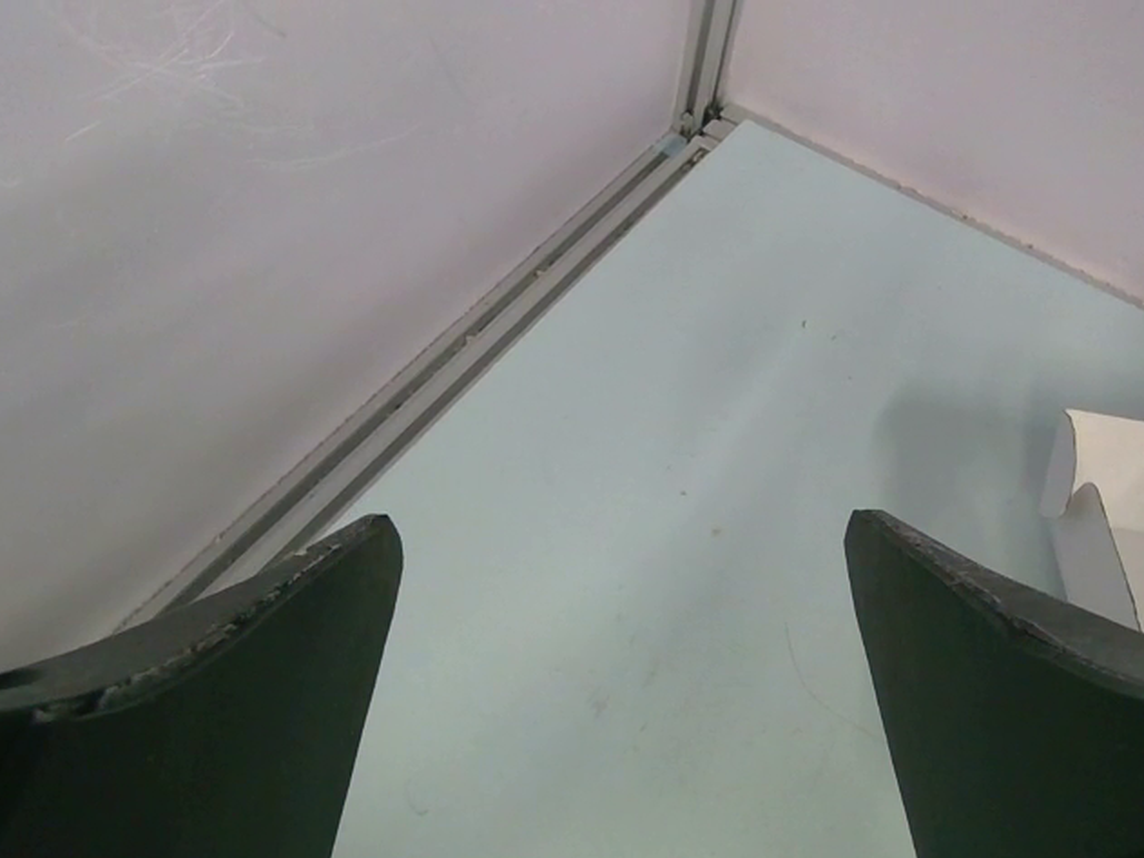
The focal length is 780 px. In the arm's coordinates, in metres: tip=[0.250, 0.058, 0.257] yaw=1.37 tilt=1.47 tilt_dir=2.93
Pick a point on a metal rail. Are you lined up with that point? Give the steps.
Metal rail: at (454, 345)
Going straight down, the gripper lands at: (578, 788)
Gap right in the image: about -0.095 m
Gap up in the image: about 0.289 m
Image right, in the arm's axes = (cos(yaw), sin(yaw)) = (cos(1.37), sin(1.37)) = (0.199, 0.980)
Image up, in the arm's axes = (-sin(yaw), cos(yaw)) = (-0.980, 0.199)
Move = gap right * image right + gap up * image up = -0.095 * (0.199, 0.980) + 0.289 * (-0.980, 0.199) = (-0.302, -0.036) m
Target = tip + move = (0.250, 0.058) + (-0.302, -0.036) = (-0.052, 0.022) m
Length of the move = sqrt((-0.302)^2 + (-0.036)^2) = 0.304 m
Lined up (within 0.02 m)? 0.304 >= 0.02, so no
